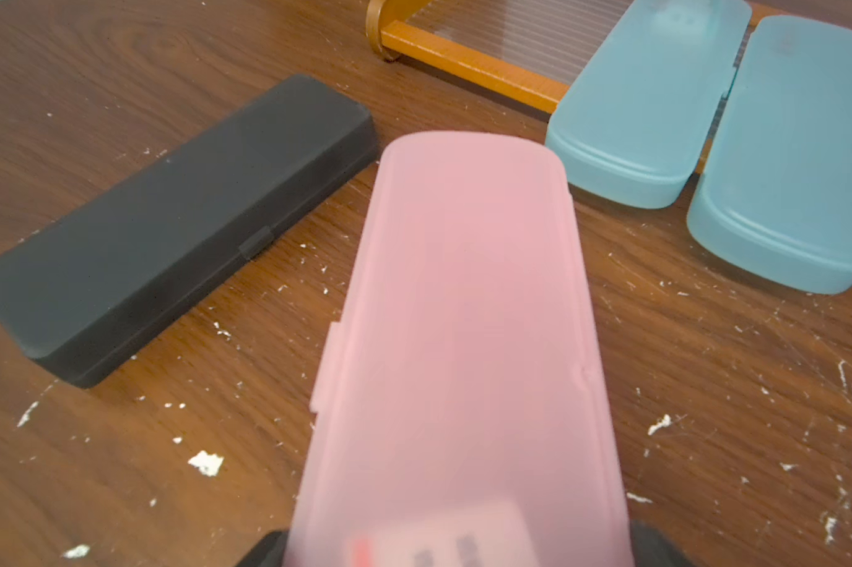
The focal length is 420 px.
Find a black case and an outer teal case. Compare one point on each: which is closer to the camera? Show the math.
Black case: at (84, 292), depth ~ 18.5 cm
Outer teal case: at (633, 117), depth ~ 23.0 cm
Depths: 18.5 < 23.0
Closer: black case
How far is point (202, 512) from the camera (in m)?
0.164
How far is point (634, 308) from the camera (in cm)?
21.3
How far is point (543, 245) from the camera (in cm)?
14.3
